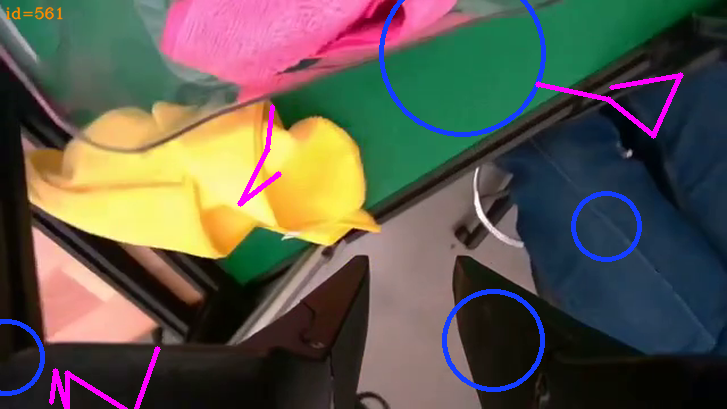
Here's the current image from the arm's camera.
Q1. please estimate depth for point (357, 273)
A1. 90 millimeters

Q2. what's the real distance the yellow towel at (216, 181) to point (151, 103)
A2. 74 millimeters

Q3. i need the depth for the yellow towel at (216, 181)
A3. 221 millimeters

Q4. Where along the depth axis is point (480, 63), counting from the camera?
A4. 265 millimeters

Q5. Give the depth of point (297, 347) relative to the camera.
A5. 56 millimeters

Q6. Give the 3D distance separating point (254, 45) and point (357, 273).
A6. 136 millimeters

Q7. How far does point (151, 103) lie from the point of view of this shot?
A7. 238 millimeters

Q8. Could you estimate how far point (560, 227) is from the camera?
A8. 487 millimeters

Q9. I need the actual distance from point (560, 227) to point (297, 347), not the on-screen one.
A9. 508 millimeters

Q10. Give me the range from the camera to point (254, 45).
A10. 174 millimeters

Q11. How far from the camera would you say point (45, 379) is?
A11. 37 millimeters

